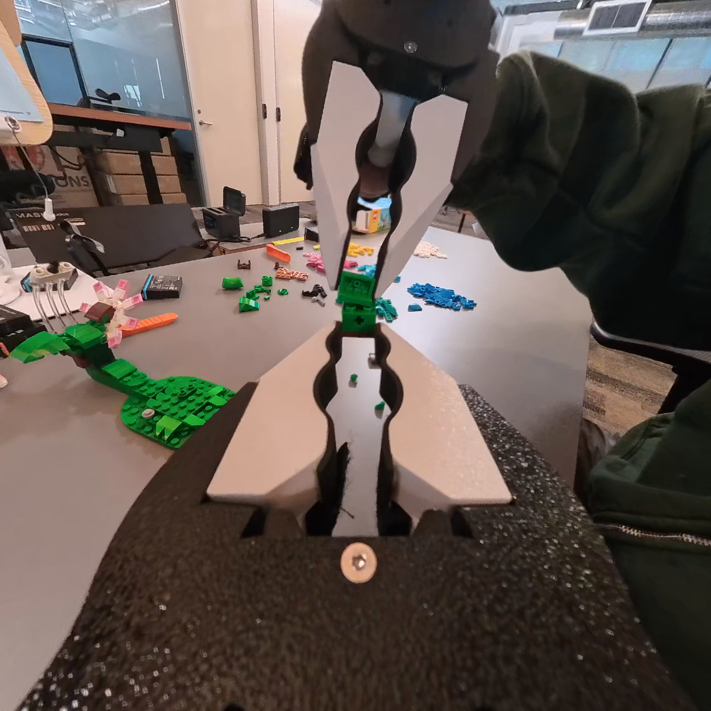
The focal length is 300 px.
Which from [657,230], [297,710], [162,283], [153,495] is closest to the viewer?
[297,710]

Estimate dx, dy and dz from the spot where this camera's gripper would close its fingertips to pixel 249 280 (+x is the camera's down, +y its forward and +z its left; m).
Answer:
(-0.102, 0.313, 0.165)

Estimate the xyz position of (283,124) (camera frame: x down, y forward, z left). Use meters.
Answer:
(-3.291, 4.259, 1.028)

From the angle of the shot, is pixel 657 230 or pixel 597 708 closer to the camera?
pixel 597 708

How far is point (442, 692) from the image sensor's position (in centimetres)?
3.8

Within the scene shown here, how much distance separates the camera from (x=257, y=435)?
77 millimetres

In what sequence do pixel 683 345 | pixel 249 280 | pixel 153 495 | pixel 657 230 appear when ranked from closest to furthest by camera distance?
1. pixel 153 495
2. pixel 657 230
3. pixel 683 345
4. pixel 249 280

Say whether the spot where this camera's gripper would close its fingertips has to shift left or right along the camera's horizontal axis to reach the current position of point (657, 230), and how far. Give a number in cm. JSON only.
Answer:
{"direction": "right", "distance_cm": 23.5}

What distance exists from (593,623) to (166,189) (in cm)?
455.3

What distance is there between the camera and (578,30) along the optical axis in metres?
4.45

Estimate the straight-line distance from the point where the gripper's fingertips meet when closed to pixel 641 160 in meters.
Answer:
0.26

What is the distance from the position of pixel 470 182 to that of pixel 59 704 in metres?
0.29

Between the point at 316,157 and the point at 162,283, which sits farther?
the point at 162,283

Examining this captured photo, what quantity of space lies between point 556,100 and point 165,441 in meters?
0.36

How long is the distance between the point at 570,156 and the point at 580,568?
275 millimetres

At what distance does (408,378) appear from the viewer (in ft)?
0.32

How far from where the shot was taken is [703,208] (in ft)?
0.70

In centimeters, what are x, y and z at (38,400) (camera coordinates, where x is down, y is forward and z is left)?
(3.4, 22.8, 24.3)

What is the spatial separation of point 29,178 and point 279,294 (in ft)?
7.33

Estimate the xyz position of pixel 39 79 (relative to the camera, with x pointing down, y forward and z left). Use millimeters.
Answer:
(-1512, 1634, 1733)

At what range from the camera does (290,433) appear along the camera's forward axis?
0.255 feet

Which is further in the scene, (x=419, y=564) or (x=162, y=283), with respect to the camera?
(x=162, y=283)

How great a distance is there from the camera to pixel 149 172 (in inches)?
66.74

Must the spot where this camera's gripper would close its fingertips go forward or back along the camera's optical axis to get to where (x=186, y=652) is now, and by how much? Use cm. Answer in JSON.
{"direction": "back", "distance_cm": 11.2}

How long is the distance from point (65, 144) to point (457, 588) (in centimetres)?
188.0

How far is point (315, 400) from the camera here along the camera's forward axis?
0.09 meters

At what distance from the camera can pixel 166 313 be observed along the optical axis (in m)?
0.36
